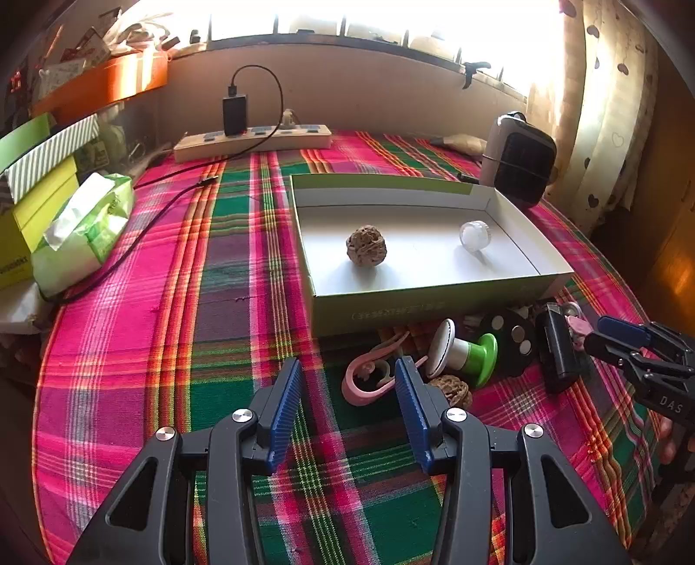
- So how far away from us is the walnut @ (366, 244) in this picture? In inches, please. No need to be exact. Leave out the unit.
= 7
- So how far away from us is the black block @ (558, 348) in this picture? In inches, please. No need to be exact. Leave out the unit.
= 5
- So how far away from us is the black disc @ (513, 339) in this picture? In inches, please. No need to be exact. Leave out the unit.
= 6
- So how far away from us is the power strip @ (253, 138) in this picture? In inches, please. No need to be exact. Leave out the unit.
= 13
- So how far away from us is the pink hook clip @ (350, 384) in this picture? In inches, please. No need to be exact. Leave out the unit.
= 5
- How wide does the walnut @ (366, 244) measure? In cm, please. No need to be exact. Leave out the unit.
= 3
